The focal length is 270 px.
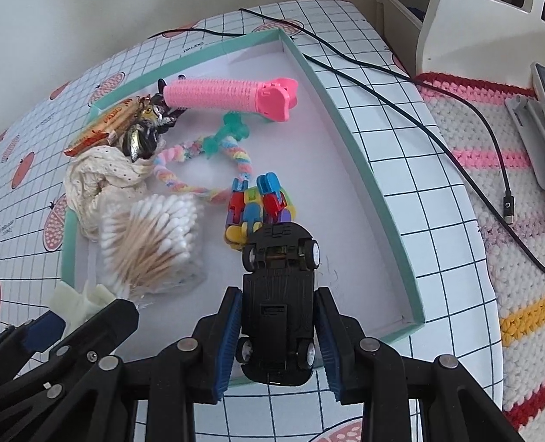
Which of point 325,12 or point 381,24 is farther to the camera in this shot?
point 381,24

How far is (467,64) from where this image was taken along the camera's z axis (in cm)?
18.6

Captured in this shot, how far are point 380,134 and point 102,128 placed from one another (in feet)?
0.77

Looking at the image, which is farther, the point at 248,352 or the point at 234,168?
the point at 234,168

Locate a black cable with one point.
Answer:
(422, 126)

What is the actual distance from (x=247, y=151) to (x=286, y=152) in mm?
30

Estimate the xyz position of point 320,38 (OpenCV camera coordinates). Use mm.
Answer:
(52, -203, 244)

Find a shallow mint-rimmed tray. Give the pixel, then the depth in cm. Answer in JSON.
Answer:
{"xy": [361, 161], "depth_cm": 15.3}

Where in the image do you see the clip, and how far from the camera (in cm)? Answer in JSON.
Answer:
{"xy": [74, 300], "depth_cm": 12.5}

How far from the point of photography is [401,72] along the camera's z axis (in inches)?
8.53

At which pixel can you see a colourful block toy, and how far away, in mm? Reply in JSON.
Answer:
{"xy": [257, 209], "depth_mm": 138}

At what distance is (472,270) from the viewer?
14.1cm

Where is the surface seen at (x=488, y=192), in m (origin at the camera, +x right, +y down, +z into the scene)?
(0.174, -0.024, 0.163)

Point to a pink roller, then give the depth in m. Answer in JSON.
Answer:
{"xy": [227, 96], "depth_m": 0.180}

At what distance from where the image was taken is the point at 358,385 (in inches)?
2.54

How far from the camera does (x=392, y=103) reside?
0.641 feet

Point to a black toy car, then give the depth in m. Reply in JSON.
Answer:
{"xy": [279, 305], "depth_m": 0.106}

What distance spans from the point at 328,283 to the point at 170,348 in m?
0.10

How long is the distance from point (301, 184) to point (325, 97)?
70mm

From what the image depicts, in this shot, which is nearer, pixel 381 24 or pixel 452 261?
pixel 452 261

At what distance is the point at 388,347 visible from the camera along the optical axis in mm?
75

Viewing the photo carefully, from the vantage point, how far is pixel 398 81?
0.21 metres

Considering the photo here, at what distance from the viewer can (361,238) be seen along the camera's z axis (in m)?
0.16
